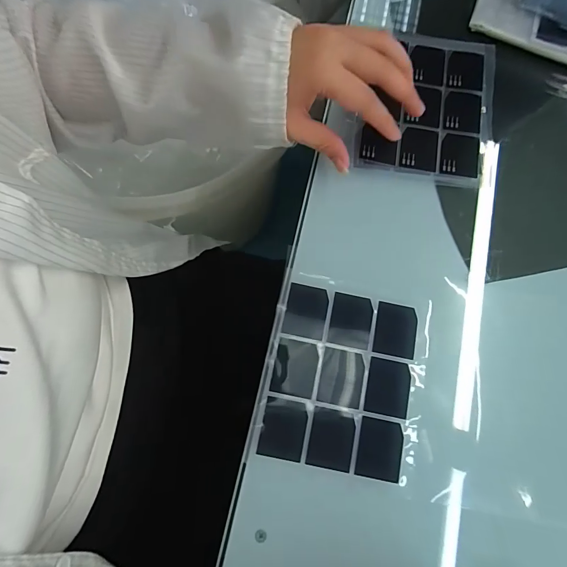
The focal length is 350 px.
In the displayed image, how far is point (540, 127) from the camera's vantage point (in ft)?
1.518

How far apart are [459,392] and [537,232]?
0.423m

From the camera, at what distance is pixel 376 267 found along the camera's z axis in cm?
28.3

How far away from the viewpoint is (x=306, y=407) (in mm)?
263

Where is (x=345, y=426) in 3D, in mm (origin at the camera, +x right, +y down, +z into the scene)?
(46, 105, 262)

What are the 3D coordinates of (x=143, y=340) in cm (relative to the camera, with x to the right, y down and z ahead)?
(-18.2, 7.3, 46.3)

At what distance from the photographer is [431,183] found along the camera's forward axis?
29.2 cm

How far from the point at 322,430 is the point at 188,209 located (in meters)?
0.369

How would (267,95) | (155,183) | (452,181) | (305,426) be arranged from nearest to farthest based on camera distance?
(267,95) < (305,426) < (452,181) < (155,183)

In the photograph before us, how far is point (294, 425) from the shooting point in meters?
0.262

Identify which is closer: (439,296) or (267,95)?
(267,95)

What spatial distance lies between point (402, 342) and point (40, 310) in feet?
0.827

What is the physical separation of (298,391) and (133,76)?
0.881 ft

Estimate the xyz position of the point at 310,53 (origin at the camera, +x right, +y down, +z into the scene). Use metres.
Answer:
(0.018, -0.150, 0.219)

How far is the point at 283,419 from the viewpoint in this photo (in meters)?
0.262

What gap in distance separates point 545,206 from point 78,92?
624mm

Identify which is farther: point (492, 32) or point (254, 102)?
point (492, 32)

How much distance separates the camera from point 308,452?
0.846 feet

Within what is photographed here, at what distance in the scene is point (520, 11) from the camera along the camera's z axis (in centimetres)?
30.9

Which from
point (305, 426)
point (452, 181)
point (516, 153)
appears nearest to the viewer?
point (305, 426)

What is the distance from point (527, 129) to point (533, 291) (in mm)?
317

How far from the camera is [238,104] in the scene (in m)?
0.241

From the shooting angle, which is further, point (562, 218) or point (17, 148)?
point (562, 218)
